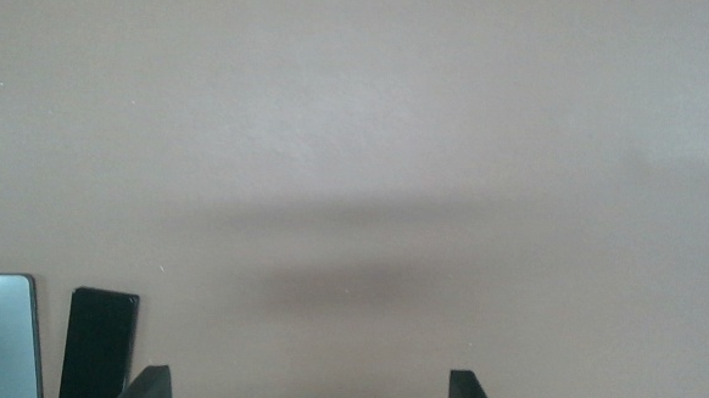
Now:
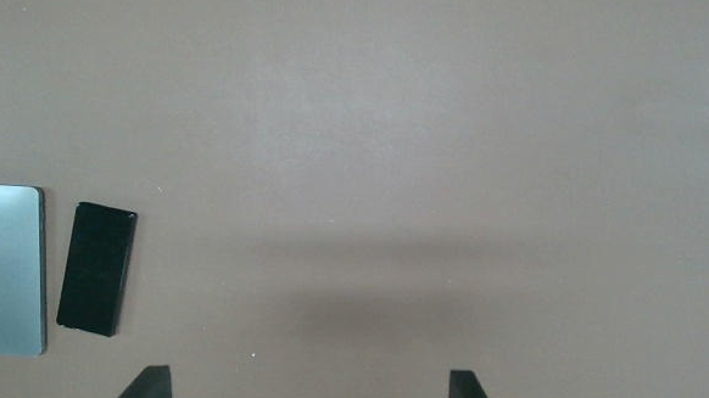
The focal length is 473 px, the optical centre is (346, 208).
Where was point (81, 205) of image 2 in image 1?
[77, 290]
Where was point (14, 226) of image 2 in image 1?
[3, 317]
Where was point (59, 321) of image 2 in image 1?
out of view
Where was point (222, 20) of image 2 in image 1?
[220, 88]
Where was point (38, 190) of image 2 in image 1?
[28, 277]
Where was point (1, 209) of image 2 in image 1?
out of view
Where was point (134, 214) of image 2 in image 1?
[136, 297]
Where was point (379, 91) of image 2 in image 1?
[389, 157]
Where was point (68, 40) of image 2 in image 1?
[53, 115]
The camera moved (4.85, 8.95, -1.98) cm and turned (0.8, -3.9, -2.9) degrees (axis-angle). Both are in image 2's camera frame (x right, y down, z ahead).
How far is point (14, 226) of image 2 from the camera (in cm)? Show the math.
Match in image 1: (3, 317)
Lens distortion: small
Without the rotation = (3, 317) rotated by (-0.8, 3.9, 2.9) degrees = (44, 303)
Shift in y = 303 - 226 = 77 px
Pixels from centre = 303 - 208 = 95 px
Depth = (focal length * move down - pixels from centre * move ahead) / shift = (473 * 8.95 - 95 * (-1.98)) / 77 = (4233.35 - (-188.1)) / 77 = 4421.45 / 77 = 57.4 cm
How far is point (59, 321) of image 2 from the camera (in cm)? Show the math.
Match in image 1: out of view, so can't triangulate
Depth by eye ~ 57.6 cm
